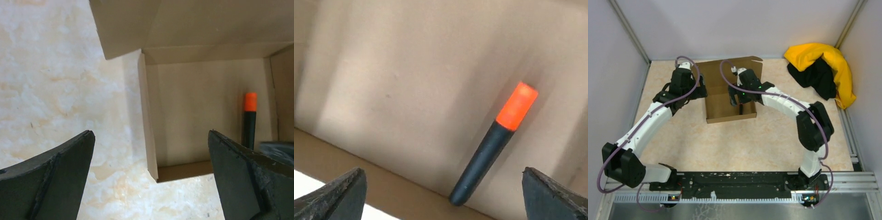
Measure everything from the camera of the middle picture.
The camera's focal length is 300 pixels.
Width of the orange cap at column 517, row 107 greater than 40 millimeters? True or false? False.
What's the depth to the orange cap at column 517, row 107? About 21.2 centimeters.
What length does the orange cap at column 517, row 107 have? About 3.5 centimeters.
